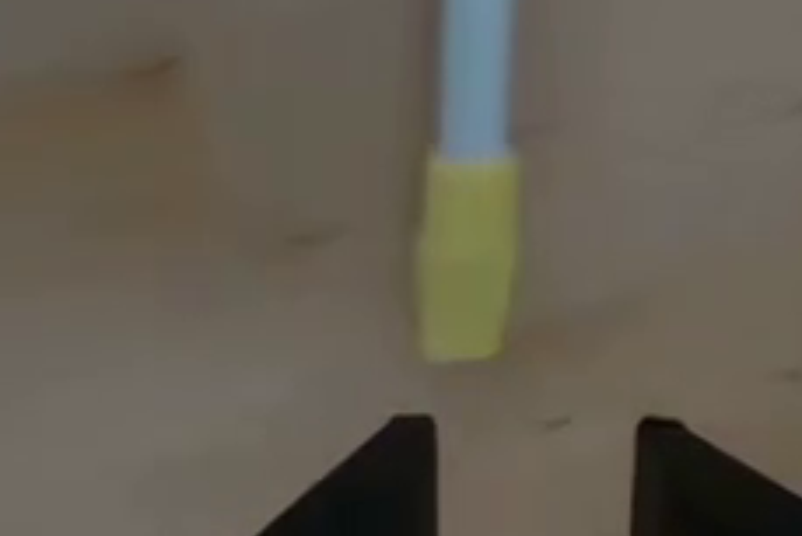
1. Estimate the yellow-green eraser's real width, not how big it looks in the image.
Approx. 1.2 cm
